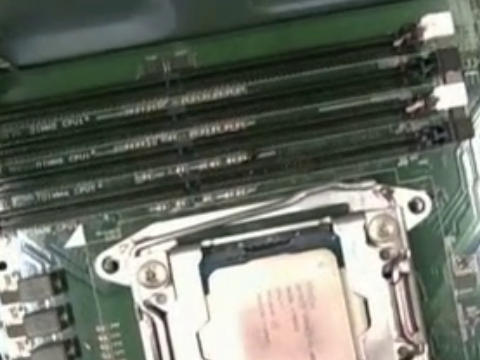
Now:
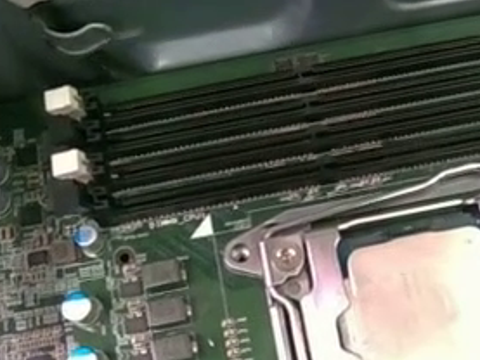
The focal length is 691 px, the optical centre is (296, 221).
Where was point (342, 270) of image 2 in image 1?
[203, 287]
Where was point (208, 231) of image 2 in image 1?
[81, 240]
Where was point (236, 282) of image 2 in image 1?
[108, 290]
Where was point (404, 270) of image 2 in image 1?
[260, 290]
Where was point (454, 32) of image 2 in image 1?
[329, 29]
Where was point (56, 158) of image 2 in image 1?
out of view
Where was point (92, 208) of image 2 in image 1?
out of view
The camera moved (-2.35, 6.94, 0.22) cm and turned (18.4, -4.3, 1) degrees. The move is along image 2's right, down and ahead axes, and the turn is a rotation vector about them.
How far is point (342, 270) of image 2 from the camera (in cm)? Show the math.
Same point in image 1: (203, 287)
Lens distortion: small
With the camera's turn undone = (203, 287) rotated by (-18.4, 4.3, -1) degrees = (253, 527)
Disparity in y = 527 - 270 = 257 px
Pixels from centre = 527 - 221 = 306 px
Depth = (focal length * move down - pixels from centre * move ahead) / disparity = (691 * 6.94 - 306 * 0.22) / 257 = (4795.54 - 67.32) / 257 = 4728.22 / 257 = 18.4 cm
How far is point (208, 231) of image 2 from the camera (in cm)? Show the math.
Same point in image 1: (81, 240)
Lens distortion: small
With the camera's turn undone = (81, 240) rotated by (-18.4, 4.3, -1) degrees = (128, 473)
Disparity in y = 473 - 231 = 242 px
Pixels from centre = 473 - 221 = 252 px
Depth = (focal length * move down - pixels from centre * move ahead) / disparity = (691 * 6.94 - 252 * 0.22) / 242 = (4795.54 - 55.44) / 242 = 4740.1 / 242 = 19.6 cm
